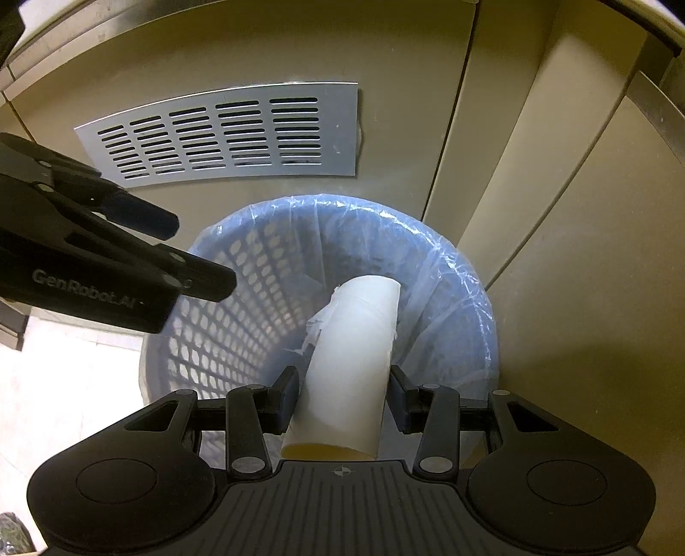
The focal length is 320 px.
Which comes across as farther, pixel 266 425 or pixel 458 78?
pixel 458 78

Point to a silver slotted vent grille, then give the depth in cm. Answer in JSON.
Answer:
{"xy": [227, 137], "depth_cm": 19.8}

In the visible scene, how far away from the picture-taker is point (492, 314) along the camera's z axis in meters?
0.203

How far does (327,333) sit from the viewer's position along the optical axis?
147 millimetres

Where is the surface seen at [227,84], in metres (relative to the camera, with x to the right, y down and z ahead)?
(-0.069, -0.130, 0.158)

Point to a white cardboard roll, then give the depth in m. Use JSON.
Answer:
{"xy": [351, 364], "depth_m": 0.128}

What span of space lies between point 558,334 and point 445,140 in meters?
0.142

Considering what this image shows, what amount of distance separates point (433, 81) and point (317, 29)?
0.237 ft

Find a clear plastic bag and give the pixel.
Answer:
(467,274)

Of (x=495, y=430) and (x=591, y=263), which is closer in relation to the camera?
(x=495, y=430)

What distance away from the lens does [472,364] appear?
20.2 cm

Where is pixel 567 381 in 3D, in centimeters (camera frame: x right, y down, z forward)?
(10.8, 4.1, 12.0)

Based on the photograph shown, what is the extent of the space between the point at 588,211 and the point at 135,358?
106.7 centimetres

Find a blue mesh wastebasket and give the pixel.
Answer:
(257, 274)

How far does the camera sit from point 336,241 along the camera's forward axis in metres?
0.272

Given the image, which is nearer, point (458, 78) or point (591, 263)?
point (591, 263)

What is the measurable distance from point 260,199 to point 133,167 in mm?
121

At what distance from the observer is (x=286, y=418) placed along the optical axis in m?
0.102

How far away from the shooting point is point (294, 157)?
0.706 ft

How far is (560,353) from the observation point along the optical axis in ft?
0.423

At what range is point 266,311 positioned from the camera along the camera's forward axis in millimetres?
318
